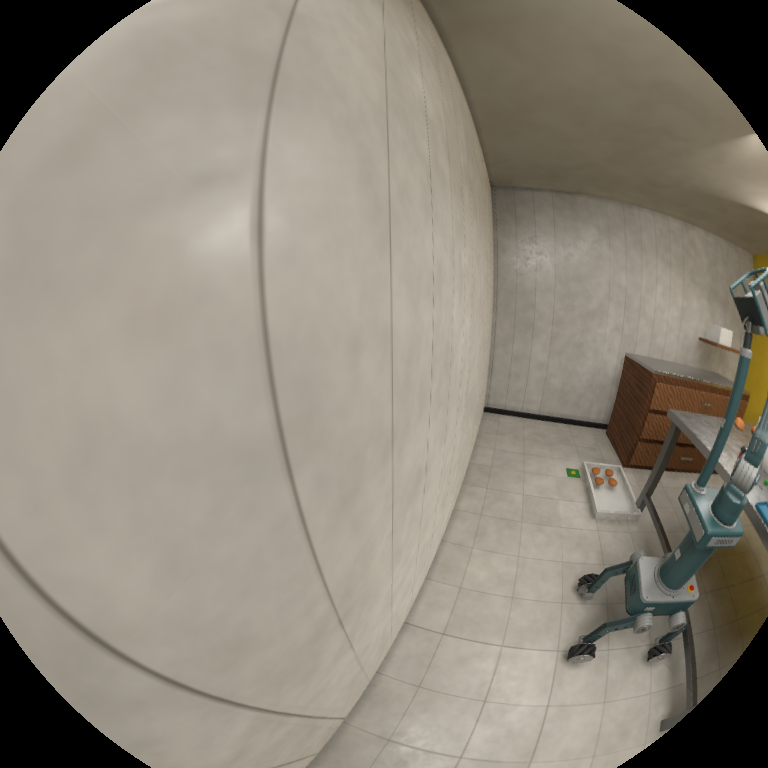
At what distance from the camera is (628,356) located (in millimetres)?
2000

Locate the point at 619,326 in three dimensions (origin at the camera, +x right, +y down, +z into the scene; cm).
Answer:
(260.4, -63.6, 214.5)

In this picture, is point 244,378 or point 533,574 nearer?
point 244,378

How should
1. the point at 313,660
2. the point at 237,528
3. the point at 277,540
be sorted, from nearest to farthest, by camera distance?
1. the point at 237,528
2. the point at 277,540
3. the point at 313,660

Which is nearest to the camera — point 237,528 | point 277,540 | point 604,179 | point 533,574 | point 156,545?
point 156,545

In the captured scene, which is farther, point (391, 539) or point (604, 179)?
point (604, 179)

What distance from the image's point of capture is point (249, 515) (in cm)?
17.6

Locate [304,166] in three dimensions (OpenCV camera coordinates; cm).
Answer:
(-6.7, -18.3, 16.9)

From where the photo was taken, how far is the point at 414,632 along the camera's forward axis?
0.888 metres

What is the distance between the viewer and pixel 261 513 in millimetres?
188

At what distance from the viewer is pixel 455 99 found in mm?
662

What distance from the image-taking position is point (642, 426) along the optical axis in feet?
5.332

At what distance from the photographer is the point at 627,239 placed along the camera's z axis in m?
1.780

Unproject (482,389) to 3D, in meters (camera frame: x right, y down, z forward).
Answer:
(0.916, 0.051, 2.404)

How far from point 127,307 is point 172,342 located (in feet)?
0.111

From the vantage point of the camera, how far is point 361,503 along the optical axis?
35.7 centimetres

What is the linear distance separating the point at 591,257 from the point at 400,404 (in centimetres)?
306.7

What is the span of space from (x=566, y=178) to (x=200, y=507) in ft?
10.361

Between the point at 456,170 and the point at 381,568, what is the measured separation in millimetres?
1147

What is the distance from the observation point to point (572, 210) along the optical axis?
1.985 meters

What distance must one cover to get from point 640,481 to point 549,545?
133.6 centimetres

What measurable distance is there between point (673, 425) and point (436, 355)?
1.855 m

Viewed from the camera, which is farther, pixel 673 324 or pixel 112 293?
pixel 673 324
